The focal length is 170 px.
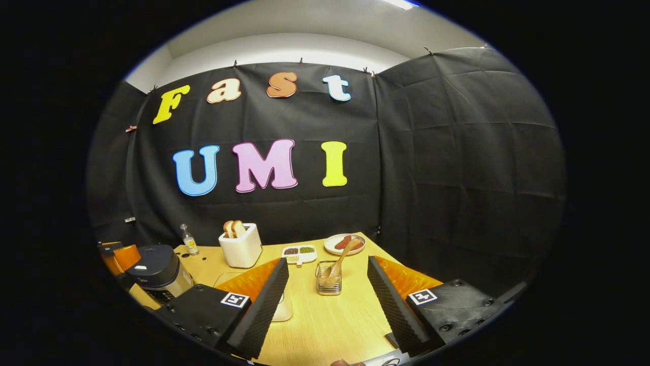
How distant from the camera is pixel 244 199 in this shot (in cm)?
85.0

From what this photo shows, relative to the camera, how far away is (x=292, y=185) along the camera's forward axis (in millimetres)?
936

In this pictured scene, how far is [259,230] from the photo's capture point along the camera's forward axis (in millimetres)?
873

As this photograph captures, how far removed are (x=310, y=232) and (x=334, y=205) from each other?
0.248 m

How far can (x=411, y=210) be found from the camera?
951 millimetres

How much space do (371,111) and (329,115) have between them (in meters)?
0.371

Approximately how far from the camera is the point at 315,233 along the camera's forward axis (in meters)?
0.979

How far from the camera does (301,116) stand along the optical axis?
3.145ft

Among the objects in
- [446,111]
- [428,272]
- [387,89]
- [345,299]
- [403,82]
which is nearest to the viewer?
[345,299]

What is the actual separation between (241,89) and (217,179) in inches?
28.33

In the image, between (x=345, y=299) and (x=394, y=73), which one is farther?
(x=394, y=73)

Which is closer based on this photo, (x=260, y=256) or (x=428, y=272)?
(x=260, y=256)

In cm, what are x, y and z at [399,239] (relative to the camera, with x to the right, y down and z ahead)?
(52.1, 41.7, 101.3)

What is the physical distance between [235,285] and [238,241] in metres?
0.555

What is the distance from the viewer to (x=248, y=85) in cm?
82.7

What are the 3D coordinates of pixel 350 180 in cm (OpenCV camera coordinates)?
(16.0, -4.7, 105.5)

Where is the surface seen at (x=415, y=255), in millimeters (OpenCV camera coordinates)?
(600, 527, 888)

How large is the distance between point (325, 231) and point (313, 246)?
0.251 m

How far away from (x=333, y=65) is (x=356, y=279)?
169.2 cm

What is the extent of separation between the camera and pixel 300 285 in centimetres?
45.5

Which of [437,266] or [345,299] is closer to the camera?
[345,299]

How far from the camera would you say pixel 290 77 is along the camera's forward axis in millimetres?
926

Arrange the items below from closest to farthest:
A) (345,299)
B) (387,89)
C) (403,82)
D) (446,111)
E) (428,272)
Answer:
(345,299) → (446,111) → (428,272) → (403,82) → (387,89)
